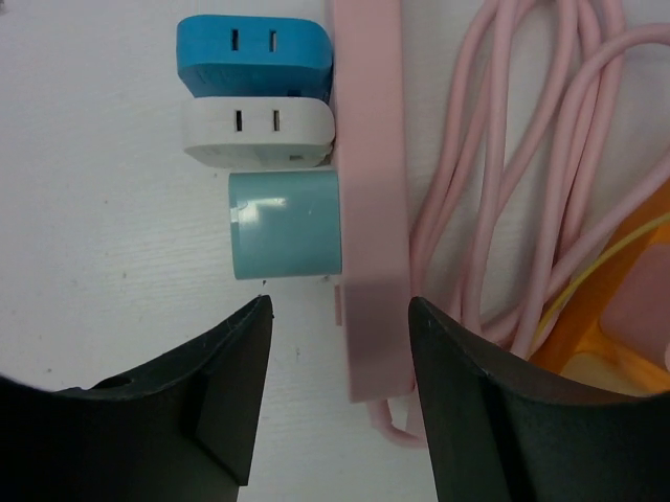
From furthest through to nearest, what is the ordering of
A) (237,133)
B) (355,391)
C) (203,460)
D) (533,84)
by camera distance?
(533,84) > (355,391) > (237,133) > (203,460)

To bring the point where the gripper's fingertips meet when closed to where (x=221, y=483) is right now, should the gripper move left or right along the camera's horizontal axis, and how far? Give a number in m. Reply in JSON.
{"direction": "left", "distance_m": 0.026}

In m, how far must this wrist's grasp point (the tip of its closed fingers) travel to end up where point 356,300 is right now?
0.011

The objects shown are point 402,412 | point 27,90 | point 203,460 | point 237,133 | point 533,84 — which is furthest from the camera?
point 27,90

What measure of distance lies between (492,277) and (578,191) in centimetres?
5.4

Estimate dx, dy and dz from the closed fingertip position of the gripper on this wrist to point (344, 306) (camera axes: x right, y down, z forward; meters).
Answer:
(0.002, 0.001, 0.009)

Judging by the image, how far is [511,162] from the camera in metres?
0.189

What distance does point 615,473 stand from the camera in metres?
0.041

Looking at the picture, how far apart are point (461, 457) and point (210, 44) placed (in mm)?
143

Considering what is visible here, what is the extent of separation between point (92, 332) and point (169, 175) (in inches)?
4.03

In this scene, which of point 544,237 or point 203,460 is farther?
point 544,237

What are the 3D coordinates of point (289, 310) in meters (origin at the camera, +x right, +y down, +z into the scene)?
(-0.028, 0.027, 0.214)

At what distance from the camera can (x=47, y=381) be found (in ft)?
0.799

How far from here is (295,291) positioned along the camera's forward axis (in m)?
0.213

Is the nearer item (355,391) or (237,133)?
(237,133)

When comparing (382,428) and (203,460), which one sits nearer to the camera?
(203,460)

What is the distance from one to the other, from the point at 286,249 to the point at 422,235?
7.4 centimetres

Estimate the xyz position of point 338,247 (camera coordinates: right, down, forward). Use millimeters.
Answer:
(-2, -4, 154)

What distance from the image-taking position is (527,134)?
18.6 centimetres

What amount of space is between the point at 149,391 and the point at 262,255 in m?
0.091

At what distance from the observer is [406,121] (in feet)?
0.646

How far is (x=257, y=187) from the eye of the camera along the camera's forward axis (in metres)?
0.150

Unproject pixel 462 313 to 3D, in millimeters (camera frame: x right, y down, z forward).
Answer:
(57, 27, 198)

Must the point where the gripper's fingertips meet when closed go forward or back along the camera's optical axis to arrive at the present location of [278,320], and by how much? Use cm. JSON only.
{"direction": "forward", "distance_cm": 6.6}

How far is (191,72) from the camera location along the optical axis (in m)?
0.143

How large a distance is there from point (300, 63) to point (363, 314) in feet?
0.309

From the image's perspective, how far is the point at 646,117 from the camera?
0.588 feet
